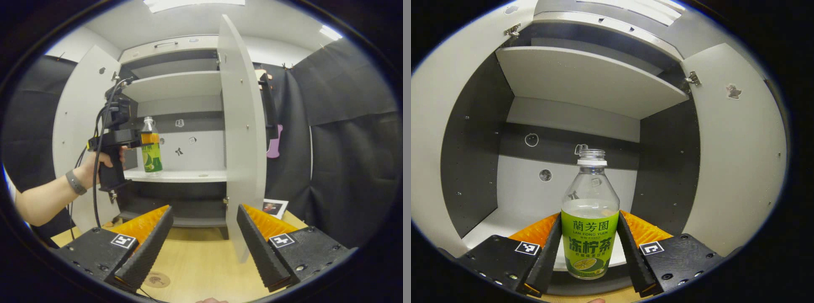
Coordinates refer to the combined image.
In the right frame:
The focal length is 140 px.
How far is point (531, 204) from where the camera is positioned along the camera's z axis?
32.0 cm

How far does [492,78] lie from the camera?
15.1 cm

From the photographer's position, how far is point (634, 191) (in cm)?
47.3

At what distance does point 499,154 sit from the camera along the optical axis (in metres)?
0.29

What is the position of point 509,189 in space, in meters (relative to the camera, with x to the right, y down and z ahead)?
(-0.297, 0.128, 0.297)

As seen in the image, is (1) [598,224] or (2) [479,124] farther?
(2) [479,124]

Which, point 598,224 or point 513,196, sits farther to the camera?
point 513,196

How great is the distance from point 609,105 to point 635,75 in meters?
0.17

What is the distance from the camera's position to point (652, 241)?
0.08 metres

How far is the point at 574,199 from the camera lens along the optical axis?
0.373 ft

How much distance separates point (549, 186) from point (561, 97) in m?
0.31

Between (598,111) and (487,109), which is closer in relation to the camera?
(487,109)

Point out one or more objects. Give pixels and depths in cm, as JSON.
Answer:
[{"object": "bottle", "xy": [590, 223], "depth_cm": 10.0}]

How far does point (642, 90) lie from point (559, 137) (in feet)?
0.91

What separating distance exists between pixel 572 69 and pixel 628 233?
0.33 meters

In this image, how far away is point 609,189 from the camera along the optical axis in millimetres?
132

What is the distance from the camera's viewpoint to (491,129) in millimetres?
221

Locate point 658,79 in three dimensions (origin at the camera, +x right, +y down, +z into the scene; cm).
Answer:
(11.8, -19.0, 26.5)
